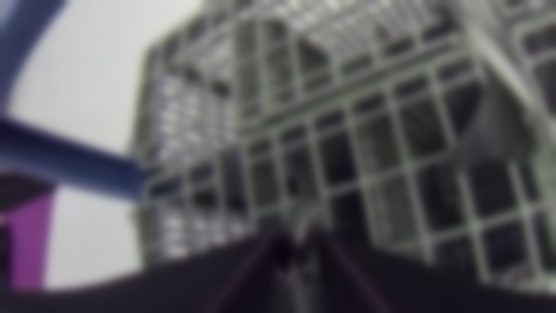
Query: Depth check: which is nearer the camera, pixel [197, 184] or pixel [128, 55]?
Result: pixel [197, 184]
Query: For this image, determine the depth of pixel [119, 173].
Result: ~6.7 inches
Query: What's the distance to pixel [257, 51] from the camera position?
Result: ~6.3 inches
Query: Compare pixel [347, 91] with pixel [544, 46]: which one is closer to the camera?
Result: pixel [544, 46]
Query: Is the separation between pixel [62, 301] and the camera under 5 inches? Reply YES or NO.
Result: YES
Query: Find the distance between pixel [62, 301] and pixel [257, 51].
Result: ~5.1 inches
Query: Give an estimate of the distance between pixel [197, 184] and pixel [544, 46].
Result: ~5.3 inches
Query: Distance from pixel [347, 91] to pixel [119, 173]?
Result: ~4.1 inches
